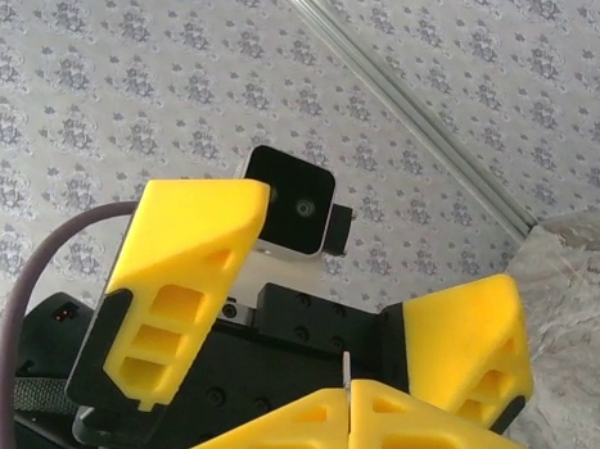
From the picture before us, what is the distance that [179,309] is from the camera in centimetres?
12.6

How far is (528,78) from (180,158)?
50.9 cm

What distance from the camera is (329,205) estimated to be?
228mm

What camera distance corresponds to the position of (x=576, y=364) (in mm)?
522

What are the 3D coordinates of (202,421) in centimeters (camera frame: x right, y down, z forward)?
(-3.1, 6.2, 16.1)

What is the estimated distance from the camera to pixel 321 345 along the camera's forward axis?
193 mm

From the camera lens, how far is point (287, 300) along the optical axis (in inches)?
7.84

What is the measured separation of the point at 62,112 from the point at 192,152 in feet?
0.601

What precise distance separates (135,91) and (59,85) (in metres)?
0.101

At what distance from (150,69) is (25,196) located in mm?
253

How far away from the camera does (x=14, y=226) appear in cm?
69.5

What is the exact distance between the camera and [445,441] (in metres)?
0.070

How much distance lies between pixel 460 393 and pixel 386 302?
67.2 cm

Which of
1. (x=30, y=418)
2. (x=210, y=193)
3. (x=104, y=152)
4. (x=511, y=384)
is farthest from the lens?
(x=104, y=152)

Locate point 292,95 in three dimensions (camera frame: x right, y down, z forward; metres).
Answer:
(-0.012, -0.211, 0.821)

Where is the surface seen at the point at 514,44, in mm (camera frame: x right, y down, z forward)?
(281, -237, 633)

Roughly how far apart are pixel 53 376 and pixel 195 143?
1.909 feet

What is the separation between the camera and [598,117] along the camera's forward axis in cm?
62.2

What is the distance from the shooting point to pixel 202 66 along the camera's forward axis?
791mm

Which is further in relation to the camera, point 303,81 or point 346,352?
point 303,81

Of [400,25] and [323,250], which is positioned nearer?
[323,250]

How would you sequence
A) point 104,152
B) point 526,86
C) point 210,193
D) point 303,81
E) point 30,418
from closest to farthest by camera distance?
point 210,193, point 30,418, point 526,86, point 104,152, point 303,81

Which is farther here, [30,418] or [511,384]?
[30,418]
